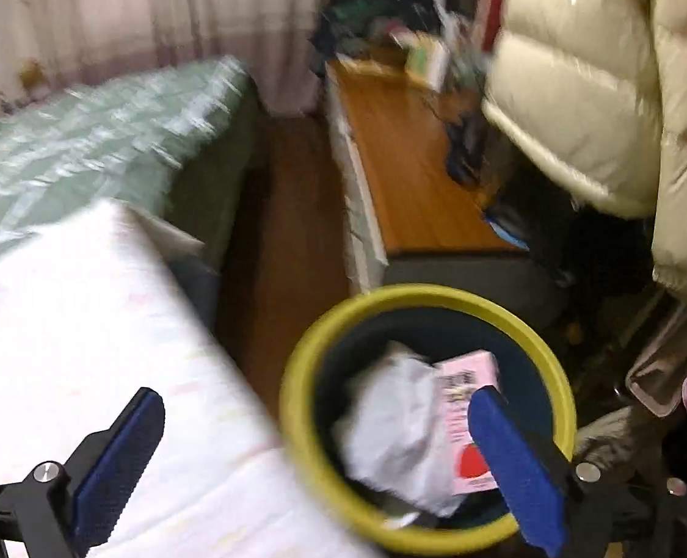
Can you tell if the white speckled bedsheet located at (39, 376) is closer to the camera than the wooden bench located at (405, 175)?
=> Yes
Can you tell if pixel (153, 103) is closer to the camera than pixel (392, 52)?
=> Yes
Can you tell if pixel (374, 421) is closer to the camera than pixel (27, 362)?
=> No
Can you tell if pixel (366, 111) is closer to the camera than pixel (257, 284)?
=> Yes
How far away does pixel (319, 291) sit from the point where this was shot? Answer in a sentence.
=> The distance between the lens and pixel (319, 291) is 141.9 centimeters.
